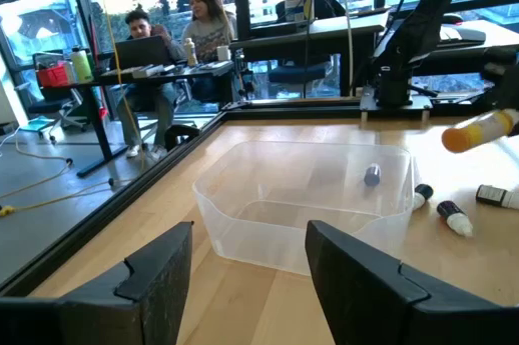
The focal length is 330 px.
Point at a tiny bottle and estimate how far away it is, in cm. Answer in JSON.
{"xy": [457, 220], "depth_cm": 32.2}
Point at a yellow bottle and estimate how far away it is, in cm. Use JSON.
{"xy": [493, 126], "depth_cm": 39.6}
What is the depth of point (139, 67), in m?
2.238
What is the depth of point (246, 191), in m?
0.442
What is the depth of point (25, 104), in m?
4.190
